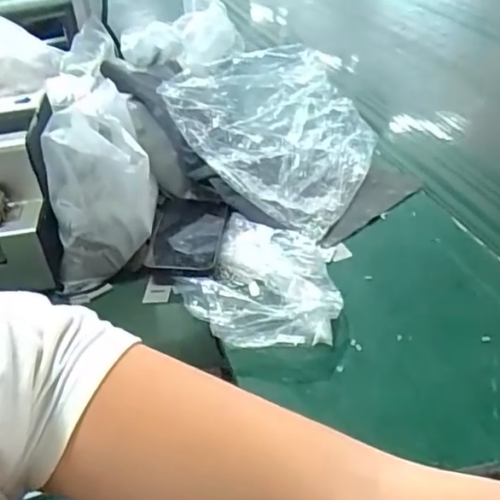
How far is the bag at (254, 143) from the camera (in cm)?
71.1
